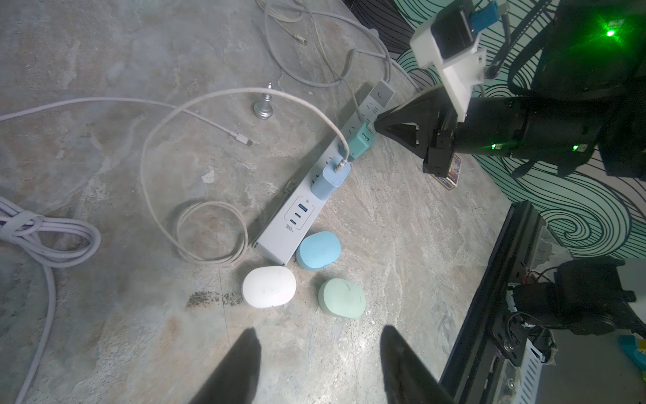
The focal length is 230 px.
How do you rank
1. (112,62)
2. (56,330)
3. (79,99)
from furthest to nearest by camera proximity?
(112,62) > (79,99) > (56,330)

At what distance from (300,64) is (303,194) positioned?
11.22 inches

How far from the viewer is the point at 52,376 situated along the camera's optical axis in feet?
0.61

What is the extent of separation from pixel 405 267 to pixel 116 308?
362mm

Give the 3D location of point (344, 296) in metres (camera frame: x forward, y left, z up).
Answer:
(0.277, -0.031, -0.104)

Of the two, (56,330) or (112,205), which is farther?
(112,205)

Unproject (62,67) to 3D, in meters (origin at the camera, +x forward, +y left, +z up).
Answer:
(0.273, 0.309, 0.157)

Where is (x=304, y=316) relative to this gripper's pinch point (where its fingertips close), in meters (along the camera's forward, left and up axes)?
(0.182, 0.017, -0.076)

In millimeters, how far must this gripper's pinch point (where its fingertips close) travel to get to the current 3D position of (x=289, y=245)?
176

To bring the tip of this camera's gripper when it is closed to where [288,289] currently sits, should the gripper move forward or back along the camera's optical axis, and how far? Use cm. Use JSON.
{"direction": "forward", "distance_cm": 16.0}

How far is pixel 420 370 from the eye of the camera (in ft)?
0.23

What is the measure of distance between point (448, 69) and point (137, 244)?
1.135 ft

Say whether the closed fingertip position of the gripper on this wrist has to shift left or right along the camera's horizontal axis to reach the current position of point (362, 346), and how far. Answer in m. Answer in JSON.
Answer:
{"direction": "right", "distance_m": 0.056}

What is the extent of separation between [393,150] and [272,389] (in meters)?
0.41

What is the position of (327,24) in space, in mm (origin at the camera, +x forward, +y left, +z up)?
(537, -21, 403)

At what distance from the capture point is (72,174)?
0.24 metres

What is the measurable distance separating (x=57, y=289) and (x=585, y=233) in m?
0.97

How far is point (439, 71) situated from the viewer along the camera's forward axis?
0.21 m

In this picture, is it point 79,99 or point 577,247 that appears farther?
point 577,247

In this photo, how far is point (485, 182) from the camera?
55.1 cm

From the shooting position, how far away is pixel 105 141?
262mm

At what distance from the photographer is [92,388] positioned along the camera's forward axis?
19.1 cm

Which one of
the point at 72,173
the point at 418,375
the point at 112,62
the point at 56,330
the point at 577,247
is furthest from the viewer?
the point at 577,247

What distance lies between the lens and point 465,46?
7.60 inches

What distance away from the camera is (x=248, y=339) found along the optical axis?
0.08 m

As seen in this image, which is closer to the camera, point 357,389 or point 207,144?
point 357,389

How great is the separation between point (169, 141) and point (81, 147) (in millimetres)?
84
